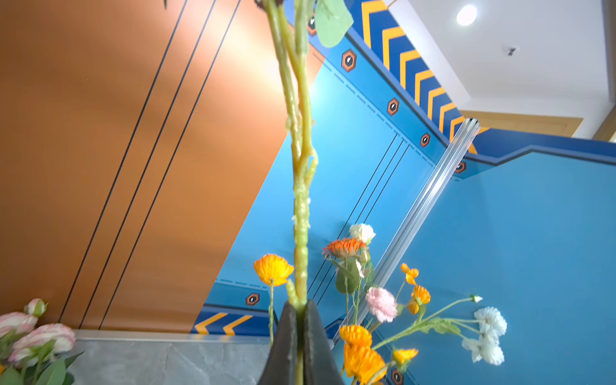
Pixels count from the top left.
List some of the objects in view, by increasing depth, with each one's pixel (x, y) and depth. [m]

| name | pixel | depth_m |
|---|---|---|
| yellow flower | [401, 357] | 0.235 |
| yellow flower | [361, 363] | 0.251 |
| yellow flower | [355, 335] | 0.275 |
| white flower | [487, 347] | 0.474 |
| orange flower | [345, 248] | 0.510 |
| pink flower | [382, 305] | 0.534 |
| white flower | [491, 320] | 0.549 |
| yellow flower | [419, 292] | 0.560 |
| orange flower | [411, 274] | 0.570 |
| white flower | [365, 233] | 0.631 |
| metal pole | [453, 155] | 0.771 |

